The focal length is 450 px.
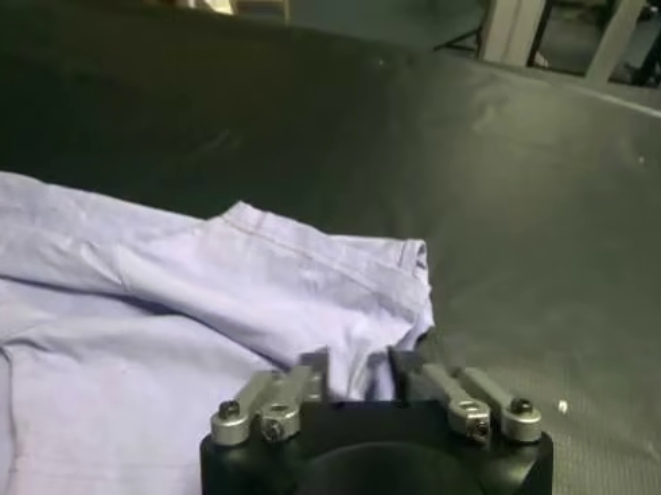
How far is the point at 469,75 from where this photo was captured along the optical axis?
0.50 metres

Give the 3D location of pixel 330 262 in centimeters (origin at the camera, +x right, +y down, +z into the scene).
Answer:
(0.0, 0.9, 27.0)

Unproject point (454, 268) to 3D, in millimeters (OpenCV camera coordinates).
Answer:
(87, 15, 308)

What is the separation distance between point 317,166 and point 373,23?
2.60 m

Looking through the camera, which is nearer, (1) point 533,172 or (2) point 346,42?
(1) point 533,172

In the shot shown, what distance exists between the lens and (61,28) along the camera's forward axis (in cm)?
56.7

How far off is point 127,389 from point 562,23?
325.1cm

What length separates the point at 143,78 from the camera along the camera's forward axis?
0.48 meters

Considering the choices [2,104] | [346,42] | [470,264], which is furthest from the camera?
[346,42]

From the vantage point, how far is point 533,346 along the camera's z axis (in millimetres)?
267

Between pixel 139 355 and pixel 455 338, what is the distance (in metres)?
0.19

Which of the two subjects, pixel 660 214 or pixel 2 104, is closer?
pixel 660 214

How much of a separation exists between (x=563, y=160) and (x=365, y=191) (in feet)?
0.61

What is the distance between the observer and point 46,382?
249 millimetres

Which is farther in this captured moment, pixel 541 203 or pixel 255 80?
pixel 255 80

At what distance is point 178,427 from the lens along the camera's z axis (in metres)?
0.24

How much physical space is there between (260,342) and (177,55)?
40.9 cm

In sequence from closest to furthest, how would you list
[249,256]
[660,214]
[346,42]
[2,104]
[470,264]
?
[249,256], [470,264], [660,214], [2,104], [346,42]

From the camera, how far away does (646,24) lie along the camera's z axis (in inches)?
107.23

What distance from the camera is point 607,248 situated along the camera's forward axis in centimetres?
32.4

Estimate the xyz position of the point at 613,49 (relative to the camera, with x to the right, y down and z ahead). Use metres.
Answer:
(0.795, -0.558, 1.227)

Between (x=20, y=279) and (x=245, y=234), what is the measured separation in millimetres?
146

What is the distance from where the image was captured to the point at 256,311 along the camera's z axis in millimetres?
259
